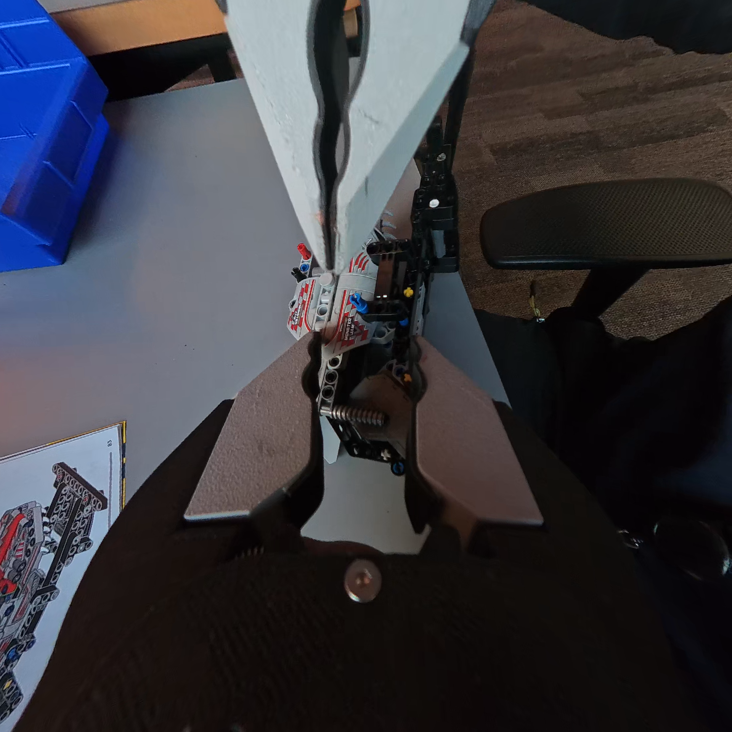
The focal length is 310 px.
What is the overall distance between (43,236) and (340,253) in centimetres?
26.4

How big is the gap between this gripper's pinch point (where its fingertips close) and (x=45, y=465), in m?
0.219

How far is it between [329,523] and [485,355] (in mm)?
141

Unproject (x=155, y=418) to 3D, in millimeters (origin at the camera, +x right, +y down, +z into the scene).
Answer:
(-138, 35, 201)

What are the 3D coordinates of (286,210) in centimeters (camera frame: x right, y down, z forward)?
(-6.9, -13.5, 26.6)

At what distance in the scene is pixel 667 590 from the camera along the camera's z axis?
0.157 m

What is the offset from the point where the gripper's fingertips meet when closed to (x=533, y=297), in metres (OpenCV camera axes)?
(0.545, -0.206, 0.847)

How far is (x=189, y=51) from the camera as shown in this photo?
0.338 meters

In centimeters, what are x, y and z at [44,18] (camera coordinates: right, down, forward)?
(-26.9, -29.1, 25.7)

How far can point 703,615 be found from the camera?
145 millimetres

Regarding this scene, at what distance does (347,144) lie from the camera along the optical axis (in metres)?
0.082

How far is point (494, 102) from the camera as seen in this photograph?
1.380 meters

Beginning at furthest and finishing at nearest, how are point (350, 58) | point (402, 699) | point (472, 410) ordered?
point (350, 58), point (472, 410), point (402, 699)

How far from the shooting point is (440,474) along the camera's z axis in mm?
71

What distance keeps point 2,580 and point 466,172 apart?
1512mm

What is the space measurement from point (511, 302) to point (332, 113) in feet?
3.397

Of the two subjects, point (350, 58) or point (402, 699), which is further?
point (350, 58)

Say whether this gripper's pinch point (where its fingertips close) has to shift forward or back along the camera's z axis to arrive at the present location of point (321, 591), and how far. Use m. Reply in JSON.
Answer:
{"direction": "back", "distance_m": 0.104}

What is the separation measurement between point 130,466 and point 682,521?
1.003 feet

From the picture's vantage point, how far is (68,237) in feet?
0.857

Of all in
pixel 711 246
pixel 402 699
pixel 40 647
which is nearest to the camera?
pixel 402 699

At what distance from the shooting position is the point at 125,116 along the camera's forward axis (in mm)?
332

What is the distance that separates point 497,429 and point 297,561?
0.059 m

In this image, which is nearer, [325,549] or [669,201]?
[325,549]

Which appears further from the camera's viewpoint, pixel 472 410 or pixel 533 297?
pixel 533 297

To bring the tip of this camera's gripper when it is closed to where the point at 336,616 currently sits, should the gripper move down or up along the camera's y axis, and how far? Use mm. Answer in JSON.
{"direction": "down", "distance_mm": 52}

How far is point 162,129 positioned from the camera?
32.0cm
